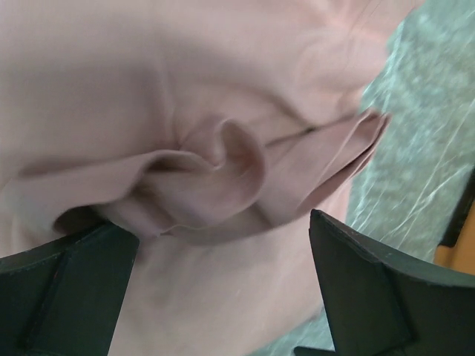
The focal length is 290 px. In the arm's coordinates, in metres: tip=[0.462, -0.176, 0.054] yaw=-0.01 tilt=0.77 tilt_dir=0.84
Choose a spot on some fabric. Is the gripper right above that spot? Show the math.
Fabric: at (194, 122)
Where the gripper would land: (224, 214)
Error right in the picture ≈ -0.006 m
Error up in the picture ≈ 0.045 m
Picture right, in the arm's axes = (cos(yaw), sin(yaw)) = (cos(-0.01), sin(-0.01)) = (1.000, -0.010)
Picture up, in the arm's axes = (-sin(yaw), cos(yaw)) = (0.010, 1.000)
Move = error right · picture right + error up · picture up = -0.006 · (1.000, -0.010) + 0.045 · (0.010, 1.000) = (-0.006, 0.045) m
Target = tip + move = (0.462, -0.176) + (-0.006, 0.045) = (0.456, -0.131) m
Length of the move = √((-0.006)² + 0.045²) = 0.045 m
Lined up (within 0.02 m)? 0.045 ≥ 0.02, so no
